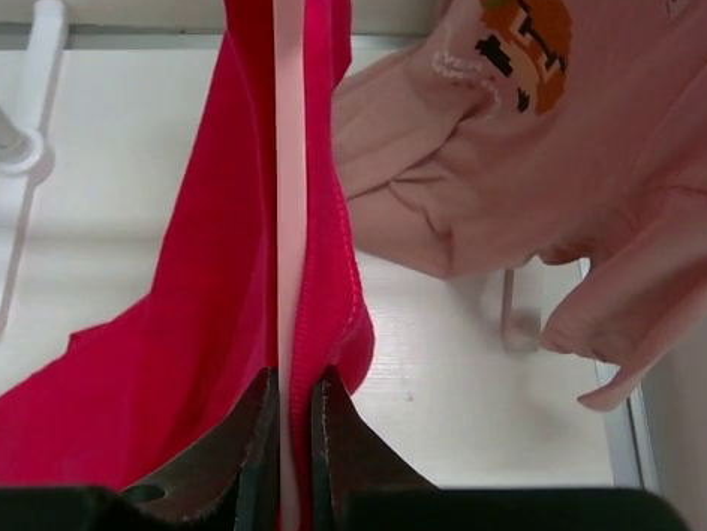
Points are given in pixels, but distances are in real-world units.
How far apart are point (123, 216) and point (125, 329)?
121 mm

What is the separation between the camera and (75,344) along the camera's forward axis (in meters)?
0.525

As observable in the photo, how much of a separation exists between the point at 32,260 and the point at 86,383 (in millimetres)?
140

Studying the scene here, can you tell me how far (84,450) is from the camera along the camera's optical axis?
48.4 cm

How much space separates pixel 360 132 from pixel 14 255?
0.355 m

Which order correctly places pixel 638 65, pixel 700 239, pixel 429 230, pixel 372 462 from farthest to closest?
pixel 429 230 → pixel 638 65 → pixel 700 239 → pixel 372 462

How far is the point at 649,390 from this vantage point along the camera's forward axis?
57.5 centimetres

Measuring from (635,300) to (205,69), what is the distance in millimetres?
497

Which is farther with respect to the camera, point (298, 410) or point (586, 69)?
point (586, 69)

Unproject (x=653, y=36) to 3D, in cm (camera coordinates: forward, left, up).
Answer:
(32.1, -15.6, 11.9)

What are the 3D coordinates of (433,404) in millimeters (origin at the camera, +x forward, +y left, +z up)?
(541, -73, -127)

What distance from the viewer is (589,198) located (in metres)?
0.382

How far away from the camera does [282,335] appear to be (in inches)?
4.95

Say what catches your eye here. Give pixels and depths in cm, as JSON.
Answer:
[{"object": "dusty-pink t-shirt", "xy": [589, 129], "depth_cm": 38.9}]

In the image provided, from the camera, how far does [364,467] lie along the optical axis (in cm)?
8.0

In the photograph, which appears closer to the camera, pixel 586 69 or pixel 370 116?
pixel 586 69

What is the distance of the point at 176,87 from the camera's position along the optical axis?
0.639 metres

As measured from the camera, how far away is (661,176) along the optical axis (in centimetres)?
32.0
